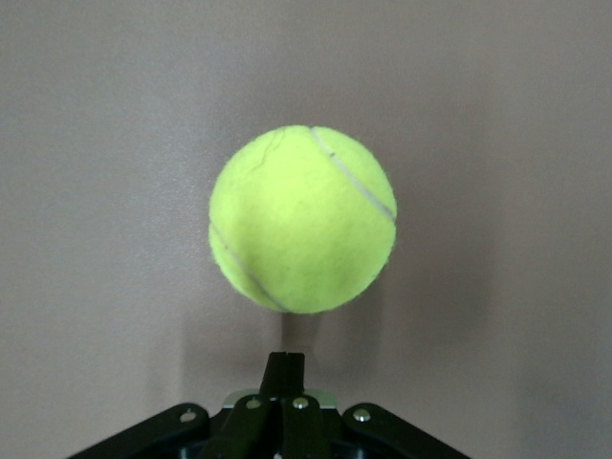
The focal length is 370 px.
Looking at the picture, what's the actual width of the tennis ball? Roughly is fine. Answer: 61mm
